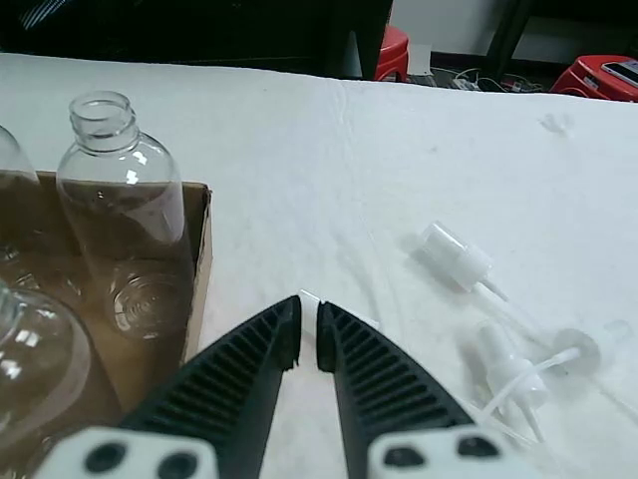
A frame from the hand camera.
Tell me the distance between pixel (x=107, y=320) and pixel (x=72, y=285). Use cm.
Approximately 2.8 centimetres
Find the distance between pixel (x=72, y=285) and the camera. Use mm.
Approximately 222 millimetres
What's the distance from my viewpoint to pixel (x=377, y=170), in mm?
Approximately 322 millimetres
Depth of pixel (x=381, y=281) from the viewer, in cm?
Approximately 25.2 centimetres
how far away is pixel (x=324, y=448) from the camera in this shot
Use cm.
Approximately 18.7 centimetres
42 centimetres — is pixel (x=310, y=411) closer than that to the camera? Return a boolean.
True
